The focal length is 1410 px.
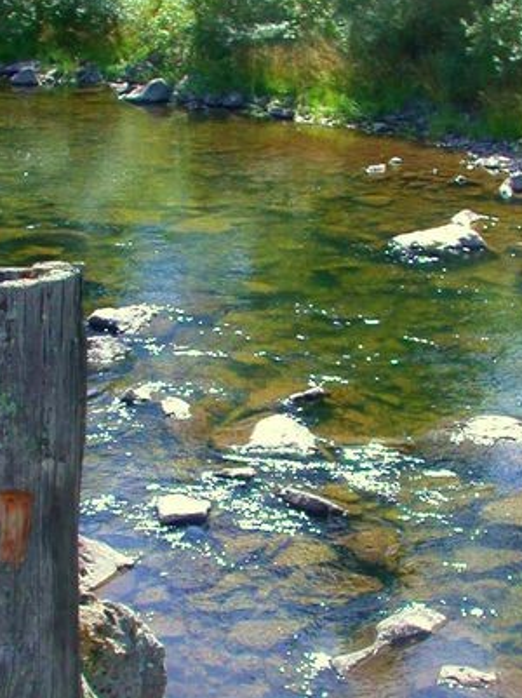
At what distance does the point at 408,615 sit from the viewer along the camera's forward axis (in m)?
9.34

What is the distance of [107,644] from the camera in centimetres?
731

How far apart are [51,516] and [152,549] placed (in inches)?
230

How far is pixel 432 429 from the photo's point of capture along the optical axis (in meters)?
12.8

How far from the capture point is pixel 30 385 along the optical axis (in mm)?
4466

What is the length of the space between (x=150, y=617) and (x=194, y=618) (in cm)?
29

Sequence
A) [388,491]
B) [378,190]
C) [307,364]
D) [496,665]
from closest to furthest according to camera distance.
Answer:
[496,665]
[388,491]
[307,364]
[378,190]

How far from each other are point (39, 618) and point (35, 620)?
1cm

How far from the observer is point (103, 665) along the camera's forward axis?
7.29m

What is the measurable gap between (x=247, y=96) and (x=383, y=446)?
18.5 m

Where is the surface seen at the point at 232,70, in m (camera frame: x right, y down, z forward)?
(-0.60, -5.90, 30.27)

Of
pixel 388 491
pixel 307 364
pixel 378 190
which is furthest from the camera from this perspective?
pixel 378 190

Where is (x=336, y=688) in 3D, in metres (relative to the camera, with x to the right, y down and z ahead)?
(0.46, 2.08, 8.61)

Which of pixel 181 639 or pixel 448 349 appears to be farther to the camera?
pixel 448 349

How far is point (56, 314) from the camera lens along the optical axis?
14.6 feet

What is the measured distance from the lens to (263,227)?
19872mm

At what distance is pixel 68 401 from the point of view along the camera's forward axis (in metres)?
4.57

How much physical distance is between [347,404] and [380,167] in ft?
36.6

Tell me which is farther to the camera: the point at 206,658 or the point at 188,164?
the point at 188,164

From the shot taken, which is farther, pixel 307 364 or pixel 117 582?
pixel 307 364

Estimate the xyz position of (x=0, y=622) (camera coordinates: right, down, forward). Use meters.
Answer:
(-0.84, 0.89, 4.59)

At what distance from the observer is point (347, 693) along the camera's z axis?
855 cm

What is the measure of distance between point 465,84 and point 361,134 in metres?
2.29
